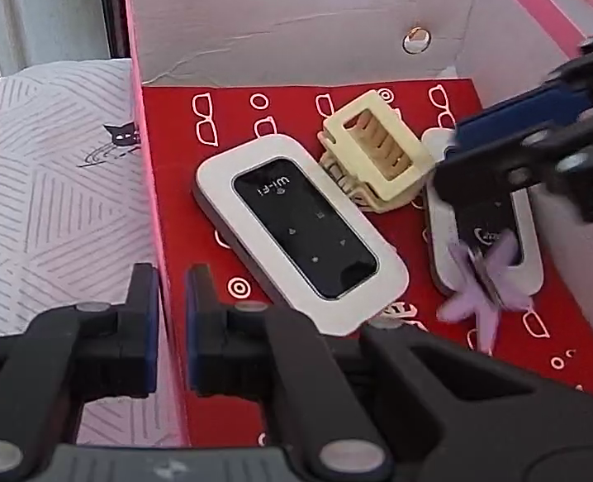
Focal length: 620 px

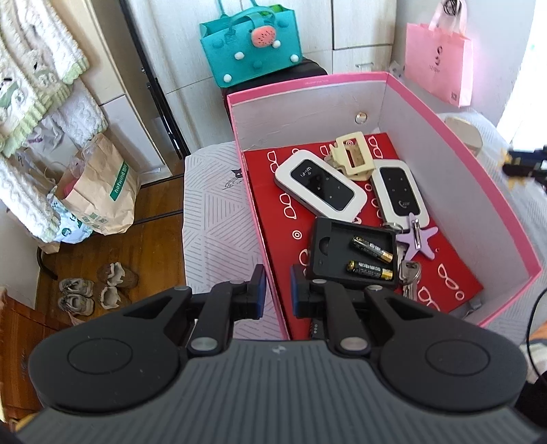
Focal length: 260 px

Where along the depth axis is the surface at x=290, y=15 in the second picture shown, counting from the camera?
604 mm

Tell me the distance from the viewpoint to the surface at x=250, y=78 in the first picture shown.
333 mm

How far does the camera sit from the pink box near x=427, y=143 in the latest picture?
244 mm

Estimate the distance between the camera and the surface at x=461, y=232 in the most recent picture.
217 mm

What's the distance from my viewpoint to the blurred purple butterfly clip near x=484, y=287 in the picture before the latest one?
281 mm

